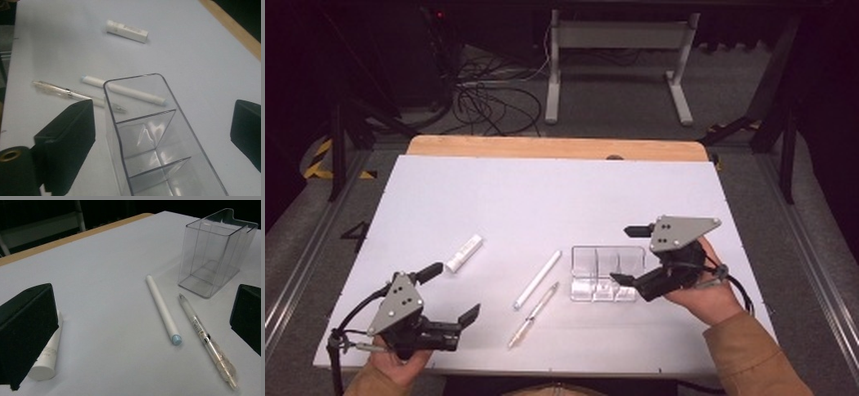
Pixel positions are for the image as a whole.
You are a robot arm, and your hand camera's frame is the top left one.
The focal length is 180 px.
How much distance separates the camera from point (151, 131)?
0.204 metres

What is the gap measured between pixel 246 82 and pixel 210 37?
0.509 feet

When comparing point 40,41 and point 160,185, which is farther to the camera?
point 40,41

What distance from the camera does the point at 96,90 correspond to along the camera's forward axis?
28.9cm

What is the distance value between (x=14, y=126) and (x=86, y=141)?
0.660ft

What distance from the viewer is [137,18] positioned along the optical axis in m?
0.442

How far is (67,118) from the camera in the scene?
2.98 inches

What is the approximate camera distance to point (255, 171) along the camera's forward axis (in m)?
0.233

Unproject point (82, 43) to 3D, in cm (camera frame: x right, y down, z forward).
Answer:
(-9.4, -10.9, 35.8)

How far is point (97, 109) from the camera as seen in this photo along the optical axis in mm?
268

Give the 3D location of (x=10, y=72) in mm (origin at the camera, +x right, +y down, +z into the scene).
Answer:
(-190, -41, 293)

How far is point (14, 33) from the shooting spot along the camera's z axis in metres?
0.350

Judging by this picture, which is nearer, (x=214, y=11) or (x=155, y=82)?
(x=155, y=82)

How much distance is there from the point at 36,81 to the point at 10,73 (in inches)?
1.89

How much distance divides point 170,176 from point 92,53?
0.253 m

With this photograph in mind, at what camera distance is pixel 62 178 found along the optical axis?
0.223ft

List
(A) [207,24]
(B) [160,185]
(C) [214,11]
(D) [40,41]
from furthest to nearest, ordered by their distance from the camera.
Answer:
(C) [214,11] > (A) [207,24] > (D) [40,41] > (B) [160,185]

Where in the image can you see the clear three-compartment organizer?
(156, 148)
